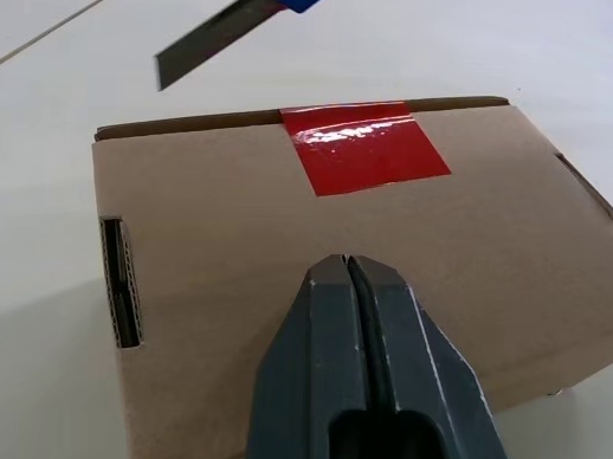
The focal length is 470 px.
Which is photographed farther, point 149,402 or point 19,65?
point 19,65

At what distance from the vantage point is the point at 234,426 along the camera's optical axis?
0.081 metres

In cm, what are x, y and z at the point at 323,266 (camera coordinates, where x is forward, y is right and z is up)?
(8.7, 0.3, -0.7)

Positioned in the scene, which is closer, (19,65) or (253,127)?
(253,127)

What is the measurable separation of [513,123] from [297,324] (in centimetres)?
12.6

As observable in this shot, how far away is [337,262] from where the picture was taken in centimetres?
9.1

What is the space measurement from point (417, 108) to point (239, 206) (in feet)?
0.256

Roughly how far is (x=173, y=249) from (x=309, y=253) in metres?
0.031

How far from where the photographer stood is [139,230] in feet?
0.353

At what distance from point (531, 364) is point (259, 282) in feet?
0.203

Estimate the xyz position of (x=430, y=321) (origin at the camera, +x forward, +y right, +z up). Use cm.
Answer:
(6.9, 1.8, -1.4)

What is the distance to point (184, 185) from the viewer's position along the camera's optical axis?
0.119 metres

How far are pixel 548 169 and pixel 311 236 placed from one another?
0.276 ft

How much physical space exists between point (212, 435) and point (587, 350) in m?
0.087

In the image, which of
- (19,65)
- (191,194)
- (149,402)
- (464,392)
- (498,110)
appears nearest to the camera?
(464,392)

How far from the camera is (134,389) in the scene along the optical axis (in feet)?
0.274

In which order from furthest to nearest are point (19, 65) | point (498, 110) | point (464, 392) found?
point (19, 65)
point (498, 110)
point (464, 392)

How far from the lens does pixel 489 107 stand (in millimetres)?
170

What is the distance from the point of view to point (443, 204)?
0.127 metres

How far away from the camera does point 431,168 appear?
13.7 centimetres

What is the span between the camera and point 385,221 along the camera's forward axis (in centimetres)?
12.0

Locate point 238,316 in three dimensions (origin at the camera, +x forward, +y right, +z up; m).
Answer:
(0.095, -0.014, -0.018)

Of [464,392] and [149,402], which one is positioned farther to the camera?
[149,402]
